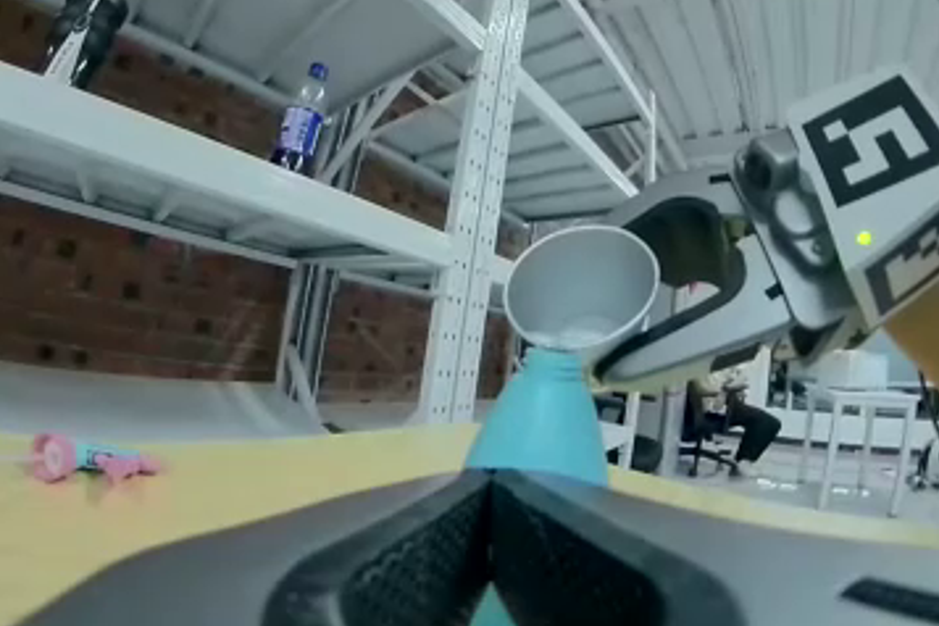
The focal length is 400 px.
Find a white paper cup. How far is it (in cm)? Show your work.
Pixel: (582, 288)
Opposite edges: (514, 269), (648, 306)
Span in pixels = √((648 − 514)² + (306 − 269)²) = 139 px
Actual span ≈ 7.3 cm
Depth = focal length × actual span ÷ span in pixels = 400 × 7.3 ÷ 139 = 21.0 cm
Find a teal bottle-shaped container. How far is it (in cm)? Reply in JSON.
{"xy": [540, 427], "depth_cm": 15.0}
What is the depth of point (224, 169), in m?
0.367
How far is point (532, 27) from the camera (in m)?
1.153
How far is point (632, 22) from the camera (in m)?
2.191
